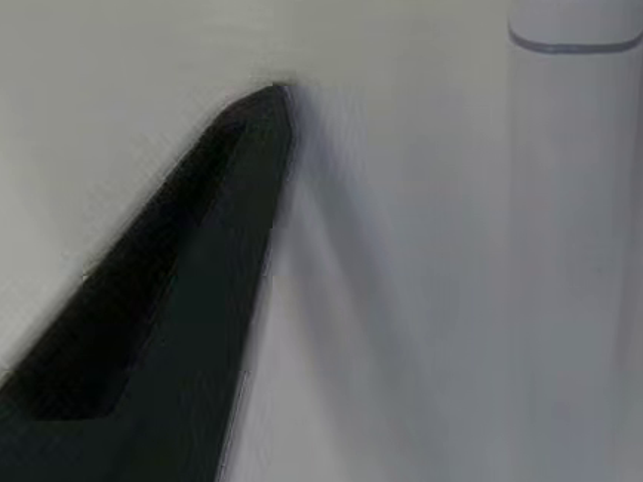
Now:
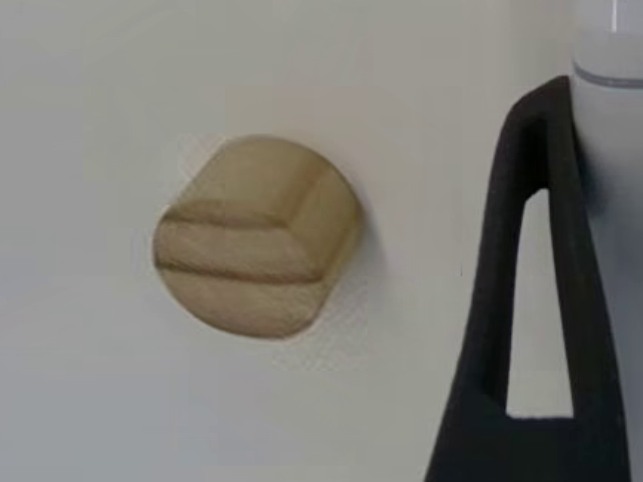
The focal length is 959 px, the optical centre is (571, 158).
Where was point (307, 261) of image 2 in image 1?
out of view
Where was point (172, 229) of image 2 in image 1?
out of view
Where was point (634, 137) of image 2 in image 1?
moved
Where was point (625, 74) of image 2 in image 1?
moved
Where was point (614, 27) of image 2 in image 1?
moved
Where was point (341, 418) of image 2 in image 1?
out of view
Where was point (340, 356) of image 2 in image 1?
out of view
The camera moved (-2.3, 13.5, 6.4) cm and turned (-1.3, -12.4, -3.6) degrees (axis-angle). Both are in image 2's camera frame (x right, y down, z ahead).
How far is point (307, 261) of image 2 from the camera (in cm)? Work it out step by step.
Same point in image 1: out of view, so can't triangulate
Depth by eye ~ 17.2 cm
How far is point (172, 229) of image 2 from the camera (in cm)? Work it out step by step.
Same point in image 1: out of view, so can't triangulate
Depth by eye ~ 17.1 cm
